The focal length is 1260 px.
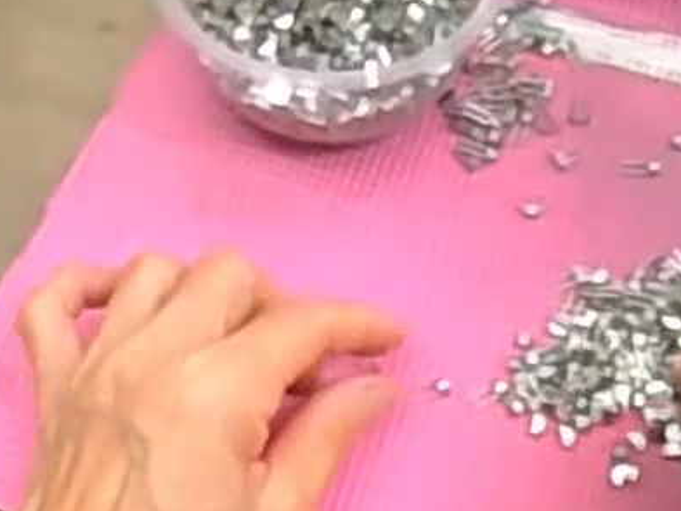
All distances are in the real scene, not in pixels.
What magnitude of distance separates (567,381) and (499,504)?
43 mm

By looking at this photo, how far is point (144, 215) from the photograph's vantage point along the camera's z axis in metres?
0.412

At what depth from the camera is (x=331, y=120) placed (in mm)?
402

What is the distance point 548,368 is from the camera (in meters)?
0.384

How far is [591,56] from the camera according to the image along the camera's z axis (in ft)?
1.472

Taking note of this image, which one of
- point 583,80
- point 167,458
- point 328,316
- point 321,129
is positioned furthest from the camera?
point 583,80

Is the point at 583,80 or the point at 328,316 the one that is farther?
the point at 583,80

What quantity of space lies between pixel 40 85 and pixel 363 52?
131 mm

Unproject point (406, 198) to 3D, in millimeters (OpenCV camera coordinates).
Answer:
(22, -19, 420)

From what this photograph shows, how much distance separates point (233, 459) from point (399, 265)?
11.4 cm

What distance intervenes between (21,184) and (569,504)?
213mm

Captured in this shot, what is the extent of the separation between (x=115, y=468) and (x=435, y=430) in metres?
0.108

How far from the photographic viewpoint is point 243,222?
1.353 ft

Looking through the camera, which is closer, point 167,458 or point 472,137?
point 167,458

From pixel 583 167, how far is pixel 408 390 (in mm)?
101

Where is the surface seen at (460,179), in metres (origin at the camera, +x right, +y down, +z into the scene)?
(0.040, -0.025, 0.423)

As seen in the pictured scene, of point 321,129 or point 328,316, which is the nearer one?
point 328,316

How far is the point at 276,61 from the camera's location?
40.4 cm

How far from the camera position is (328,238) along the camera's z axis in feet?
1.346

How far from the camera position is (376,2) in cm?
40.6

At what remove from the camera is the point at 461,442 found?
0.376 meters

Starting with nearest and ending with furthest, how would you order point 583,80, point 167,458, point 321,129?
1. point 167,458
2. point 321,129
3. point 583,80

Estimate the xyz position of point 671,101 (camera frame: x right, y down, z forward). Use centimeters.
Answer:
(11.5, -5.4, 43.9)
